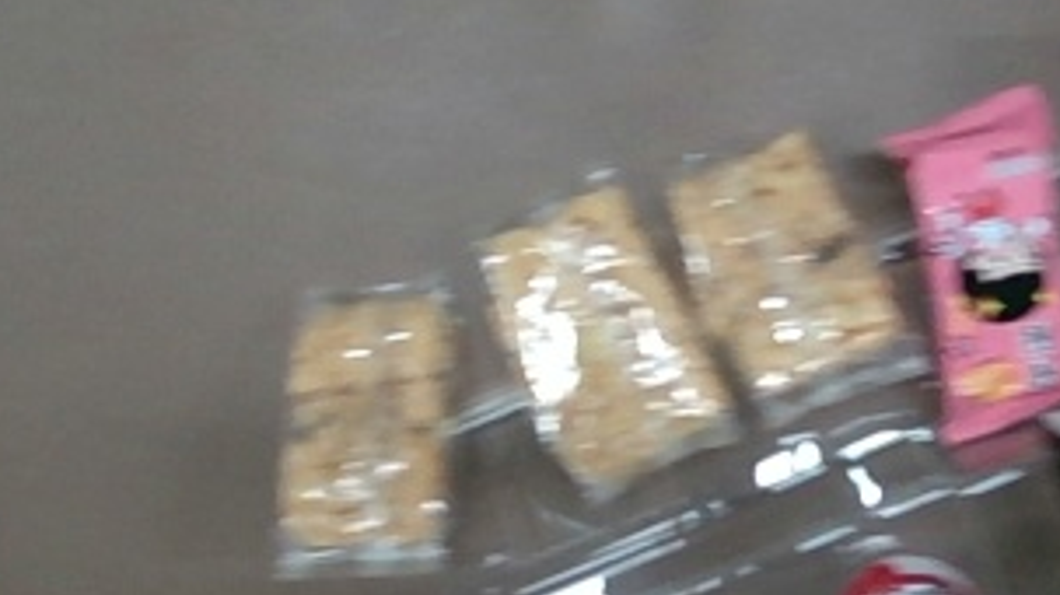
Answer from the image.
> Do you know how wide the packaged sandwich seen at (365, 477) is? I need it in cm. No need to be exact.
~6 cm.
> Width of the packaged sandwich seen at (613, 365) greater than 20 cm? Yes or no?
No.
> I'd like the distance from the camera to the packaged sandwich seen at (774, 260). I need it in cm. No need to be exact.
~51 cm.
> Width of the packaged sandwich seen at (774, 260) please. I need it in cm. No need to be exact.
~7 cm.
